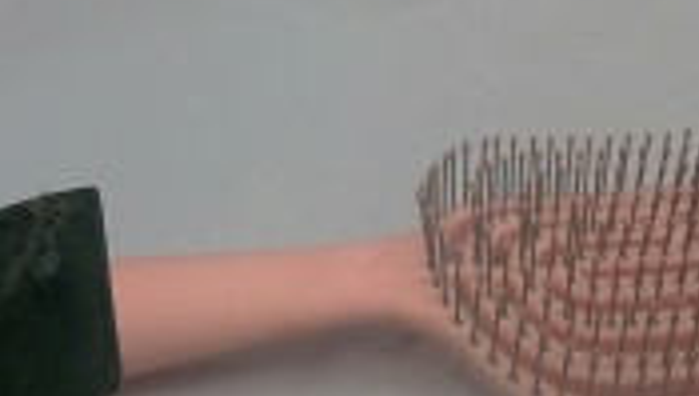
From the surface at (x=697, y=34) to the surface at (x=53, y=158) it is 209 millimeters.
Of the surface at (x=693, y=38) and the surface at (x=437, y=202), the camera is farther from the surface at (x=693, y=38).
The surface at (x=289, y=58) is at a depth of 291 millimeters.
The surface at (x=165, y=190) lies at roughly 241 millimeters from the camera.
